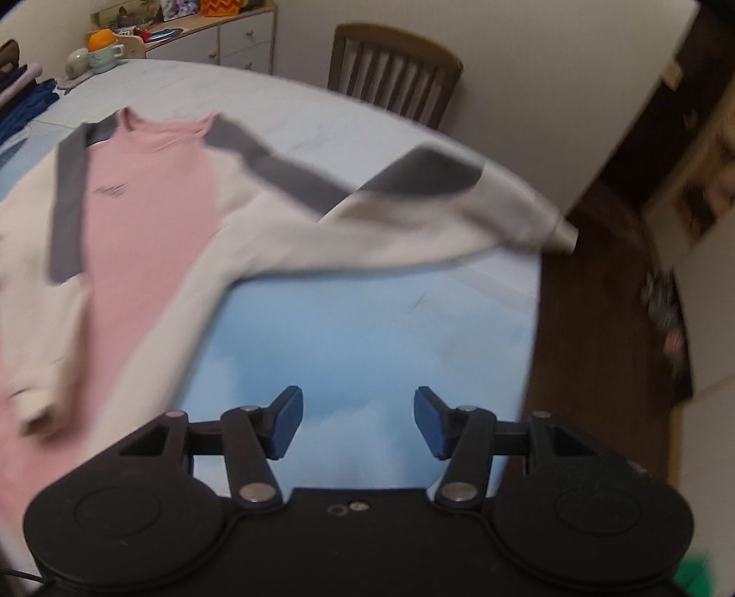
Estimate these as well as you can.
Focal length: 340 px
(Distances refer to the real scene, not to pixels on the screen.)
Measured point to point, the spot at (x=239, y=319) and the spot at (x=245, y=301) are 1.7cm apart.
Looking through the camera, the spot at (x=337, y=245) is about 30.4cm away.
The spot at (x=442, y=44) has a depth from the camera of 76.8cm.
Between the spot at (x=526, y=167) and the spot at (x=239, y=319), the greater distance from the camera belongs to the spot at (x=526, y=167).
